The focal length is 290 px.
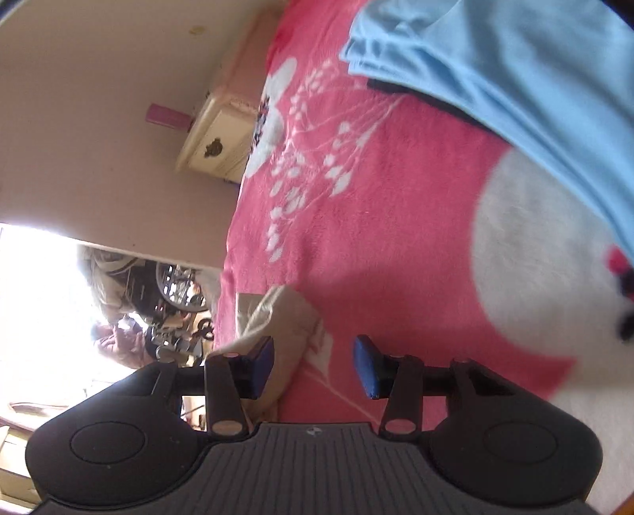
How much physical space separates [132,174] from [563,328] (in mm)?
1355

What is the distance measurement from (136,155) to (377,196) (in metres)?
1.251

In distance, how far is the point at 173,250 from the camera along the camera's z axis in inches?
45.52

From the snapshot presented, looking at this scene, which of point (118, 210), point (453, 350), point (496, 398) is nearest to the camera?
point (496, 398)

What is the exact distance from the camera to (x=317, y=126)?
0.780 ft

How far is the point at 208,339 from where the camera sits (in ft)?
5.906

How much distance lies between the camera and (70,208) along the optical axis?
0.879m

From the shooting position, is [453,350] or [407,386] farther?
[453,350]

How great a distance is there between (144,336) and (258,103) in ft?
7.368

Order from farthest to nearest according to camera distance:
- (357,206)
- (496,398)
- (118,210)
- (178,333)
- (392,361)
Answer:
(178,333)
(118,210)
(357,206)
(392,361)
(496,398)

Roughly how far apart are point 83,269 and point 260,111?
151.1 centimetres

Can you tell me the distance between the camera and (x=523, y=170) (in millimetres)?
99

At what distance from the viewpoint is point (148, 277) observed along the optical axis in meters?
1.430

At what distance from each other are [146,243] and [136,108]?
60.6 centimetres

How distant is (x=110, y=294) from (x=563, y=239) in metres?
1.751

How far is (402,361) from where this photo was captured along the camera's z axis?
0.289 feet

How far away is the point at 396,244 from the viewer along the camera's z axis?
154 millimetres

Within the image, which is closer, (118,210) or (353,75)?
(353,75)

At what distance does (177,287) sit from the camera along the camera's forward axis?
154.9cm

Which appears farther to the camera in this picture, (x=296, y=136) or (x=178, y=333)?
(x=178, y=333)

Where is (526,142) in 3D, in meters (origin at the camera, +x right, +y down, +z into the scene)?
(0.080, -0.050, 0.084)

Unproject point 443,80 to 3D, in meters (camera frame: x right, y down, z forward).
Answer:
(0.061, -0.094, 0.112)

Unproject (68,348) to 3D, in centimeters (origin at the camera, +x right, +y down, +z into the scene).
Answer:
(-239.2, 71.5, 200.7)
